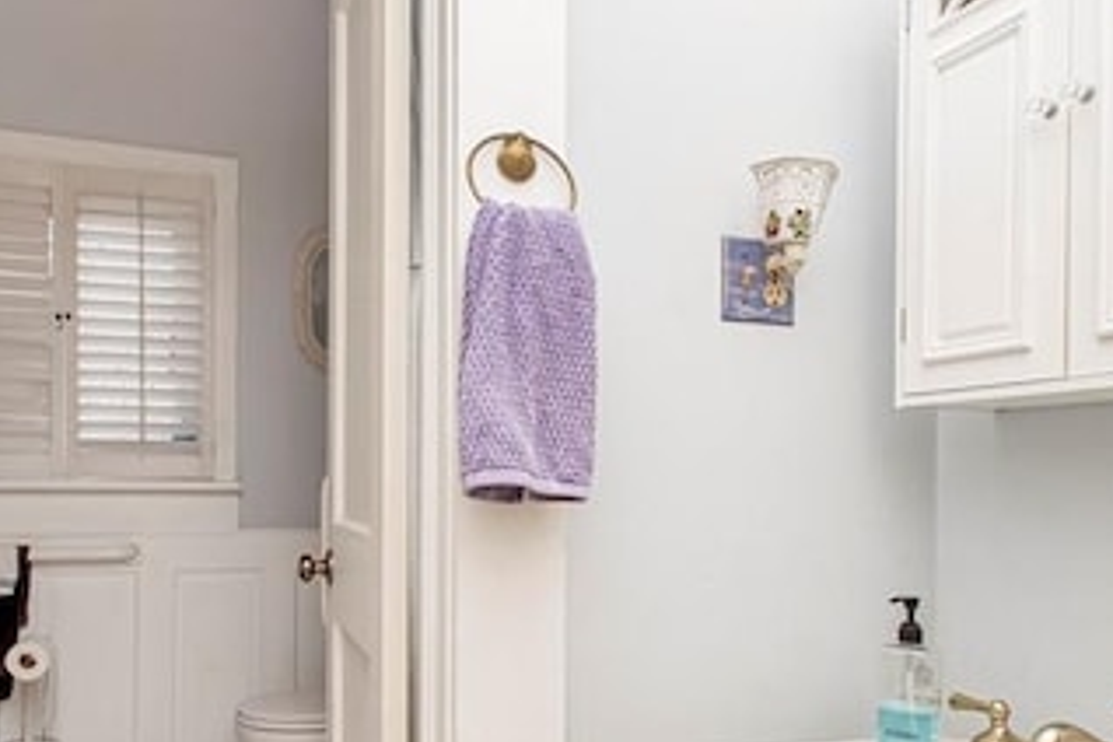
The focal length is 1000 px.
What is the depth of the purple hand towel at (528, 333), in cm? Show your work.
Opposite edges: (528, 204), (528, 500)
Actual span ≈ 34.0 cm
Span in the image = 500 - 204 = 296 px
Depth = focal length × actual span / span in the image = 1000 × 34.0 / 296 = 114.9 cm
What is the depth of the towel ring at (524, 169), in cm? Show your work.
Opposite edges: (463, 170), (576, 178)
Actual span ≈ 13.6 cm
Span in the image = √((576 - 463)² + (178 - 170)²) = 113 px
Depth = focal length × actual span / span in the image = 1000 × 13.6 / 113 = 120.4 cm
